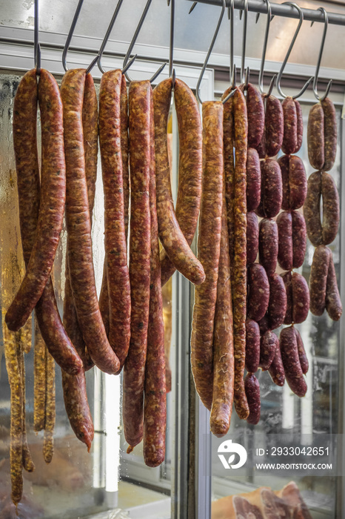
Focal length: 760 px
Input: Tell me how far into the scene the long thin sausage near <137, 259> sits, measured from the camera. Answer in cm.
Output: ~74.9 cm
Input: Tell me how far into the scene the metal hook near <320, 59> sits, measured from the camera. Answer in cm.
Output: ~89.4 cm
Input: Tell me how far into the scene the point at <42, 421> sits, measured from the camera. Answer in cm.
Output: ~96.7 cm
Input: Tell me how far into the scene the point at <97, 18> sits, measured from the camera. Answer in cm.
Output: ~102.3 cm
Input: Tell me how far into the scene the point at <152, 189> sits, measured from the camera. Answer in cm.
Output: ~76.8 cm
